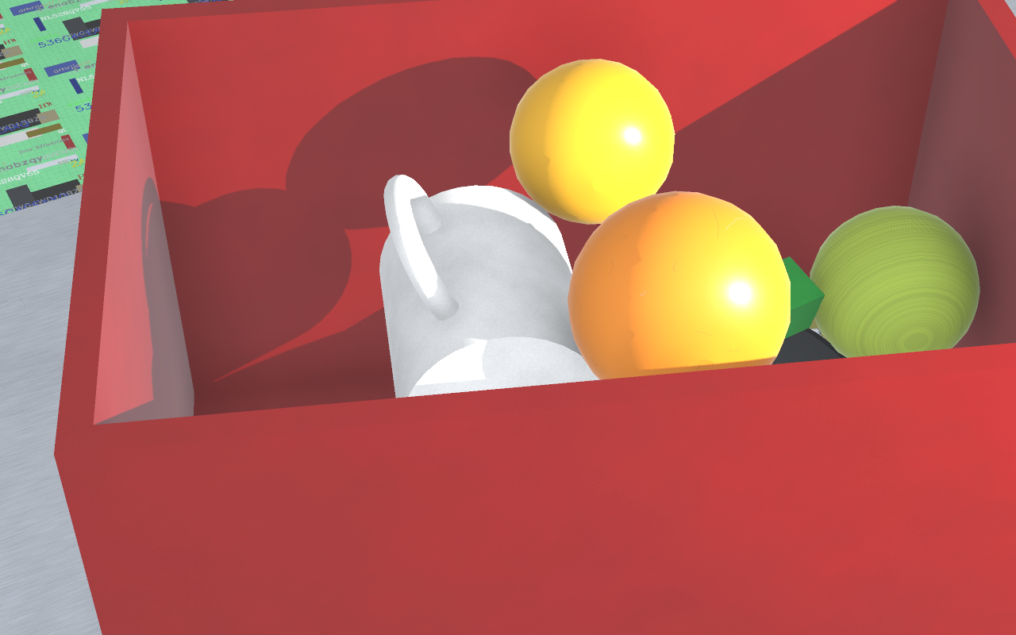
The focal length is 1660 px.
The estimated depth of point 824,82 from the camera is 759 millimetres.
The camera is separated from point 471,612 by 586 millimetres.
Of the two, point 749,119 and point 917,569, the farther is point 749,119.
